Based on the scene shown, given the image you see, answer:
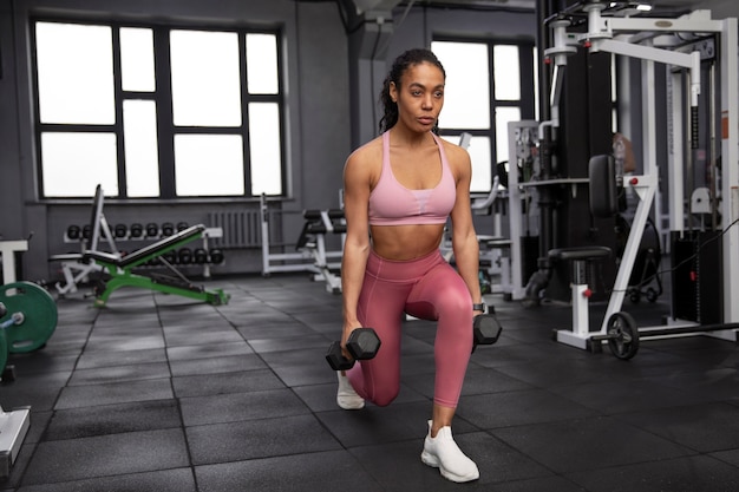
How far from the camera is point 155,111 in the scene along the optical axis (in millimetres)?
7957

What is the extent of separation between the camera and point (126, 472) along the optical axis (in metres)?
1.83

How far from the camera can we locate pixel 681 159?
139 inches

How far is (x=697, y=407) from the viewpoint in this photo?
2.29 meters

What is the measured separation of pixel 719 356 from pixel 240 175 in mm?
6179

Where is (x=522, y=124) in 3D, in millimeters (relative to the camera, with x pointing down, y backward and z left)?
(-847, -4977, -1065)

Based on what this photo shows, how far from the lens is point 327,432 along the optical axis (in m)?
2.13

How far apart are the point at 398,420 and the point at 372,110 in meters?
6.22

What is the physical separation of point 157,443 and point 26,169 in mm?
6204

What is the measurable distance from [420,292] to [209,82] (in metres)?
6.86

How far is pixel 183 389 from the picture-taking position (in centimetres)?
273

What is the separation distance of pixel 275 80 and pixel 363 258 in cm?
694

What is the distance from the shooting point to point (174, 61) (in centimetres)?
803

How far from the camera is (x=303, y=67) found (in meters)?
8.22

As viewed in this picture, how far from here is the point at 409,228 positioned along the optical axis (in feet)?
6.09

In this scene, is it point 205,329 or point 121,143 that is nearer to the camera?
point 205,329

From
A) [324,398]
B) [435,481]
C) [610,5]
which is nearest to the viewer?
[435,481]

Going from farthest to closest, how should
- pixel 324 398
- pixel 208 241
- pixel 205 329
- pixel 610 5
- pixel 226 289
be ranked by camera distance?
1. pixel 208 241
2. pixel 226 289
3. pixel 205 329
4. pixel 610 5
5. pixel 324 398

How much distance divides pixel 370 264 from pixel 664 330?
5.69 feet

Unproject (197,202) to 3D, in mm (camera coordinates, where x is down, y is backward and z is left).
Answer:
(-483, -7895, 1898)

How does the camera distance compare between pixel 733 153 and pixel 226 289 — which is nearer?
pixel 733 153

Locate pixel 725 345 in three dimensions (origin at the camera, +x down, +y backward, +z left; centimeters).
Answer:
(46, -328, -164)

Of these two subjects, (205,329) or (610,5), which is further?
(205,329)
